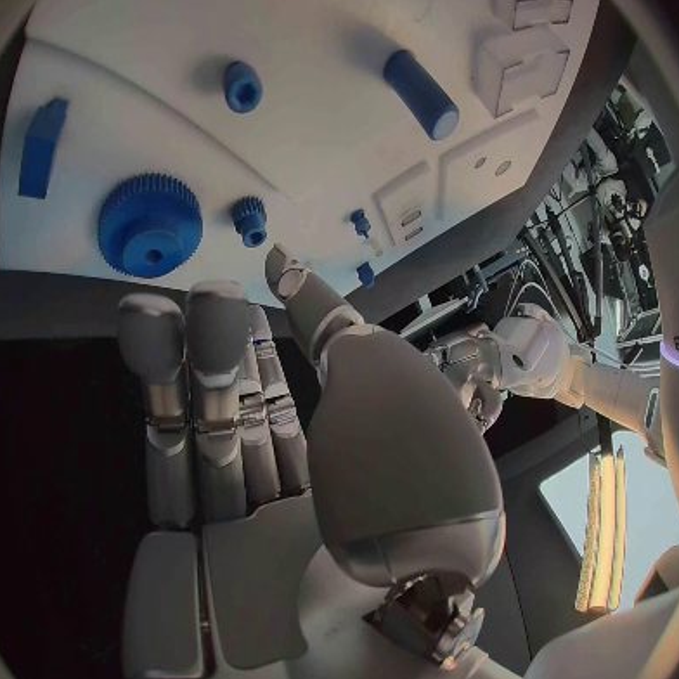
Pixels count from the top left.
Depth check: which is nearer the camera, the toothed gear @ (x=148, y=226) or pixel (x=326, y=130)?
The toothed gear @ (x=148, y=226)
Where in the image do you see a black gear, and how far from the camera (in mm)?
Black gear not visible
Based on this photo, what's the distance between pixel (x=517, y=473) and pixel (x=291, y=226)?
3137 millimetres
